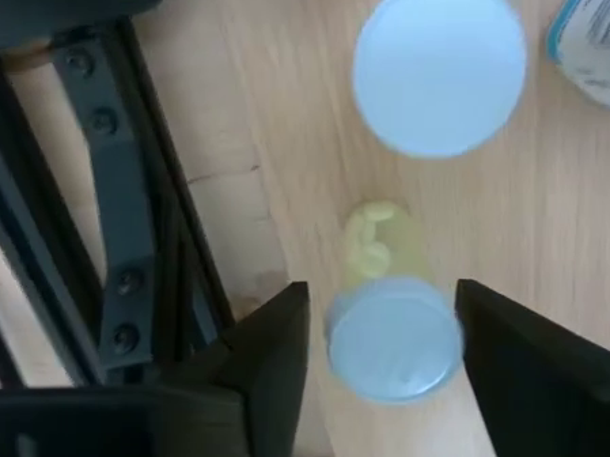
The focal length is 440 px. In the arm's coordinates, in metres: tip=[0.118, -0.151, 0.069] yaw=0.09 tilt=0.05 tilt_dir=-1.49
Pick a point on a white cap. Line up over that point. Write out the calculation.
White cap: pixel (440, 49)
Where the gripper would land: (382, 301)
Gap right in the picture ≈ 0.004 m
Gap up in the picture ≈ 0.059 m
Picture right, in the arm's axes = (cos(yaw), sin(yaw)) = (cos(0.09), sin(0.09)) = (0.996, 0.090)
Picture up, in the arm's axes = (-sin(yaw), cos(yaw)) = (-0.090, 0.996)
Move = gap right × picture right + gap up × picture up = 0.004 × (0.996, 0.090) + 0.059 × (-0.090, 0.996) = (-0.001, 0.059) m
New position = tip + move = (0.118, -0.151) + (-0.001, 0.059) = (0.117, -0.092) m
Length of the move = √((-0.001)² + 0.059²) = 0.059 m
Lined up to begin with (within 0.02 m)? 0.059 ≥ 0.02, so no
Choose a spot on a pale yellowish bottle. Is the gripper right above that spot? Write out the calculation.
Pale yellowish bottle: pixel (393, 328)
Where the gripper would land: (382, 301)
Gap right in the picture ≈ 0.000 m
Gap up in the picture ≈ 0.010 m (as if seen from straight overhead; perspective puts the point's pixel below the landing spot)
Picture right, in the arm's axes = (cos(yaw), sin(yaw)) = (cos(0.09), sin(0.09)) = (0.996, 0.090)
Picture up, in the arm's axes = (-sin(yaw), cos(yaw)) = (-0.090, 0.996)
Move = gap right × picture right + gap up × picture up = 0.000 × (0.996, 0.090) + 0.010 × (-0.090, 0.996) = (-0.001, 0.010) m
New position = tip + move = (0.118, -0.151) + (-0.001, 0.010) = (0.117, -0.141) m
Length of the move = √((-0.001)² + 0.010²) = 0.010 m
Lined up (within 0.02 m)? 0.010 < 0.02, so yes
